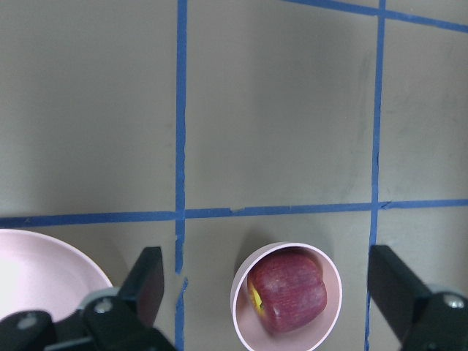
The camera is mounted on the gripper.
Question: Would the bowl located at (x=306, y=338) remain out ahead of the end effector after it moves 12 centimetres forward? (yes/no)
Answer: yes

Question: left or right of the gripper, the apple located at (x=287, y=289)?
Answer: right

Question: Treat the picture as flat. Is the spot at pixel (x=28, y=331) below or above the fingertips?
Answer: below

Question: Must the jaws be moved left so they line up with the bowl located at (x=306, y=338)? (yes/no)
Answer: no

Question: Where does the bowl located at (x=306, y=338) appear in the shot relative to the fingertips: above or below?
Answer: below

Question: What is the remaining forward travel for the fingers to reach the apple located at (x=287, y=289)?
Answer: 15.3 centimetres

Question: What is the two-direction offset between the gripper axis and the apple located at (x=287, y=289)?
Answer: right: 3.1 centimetres / down: 10.6 centimetres

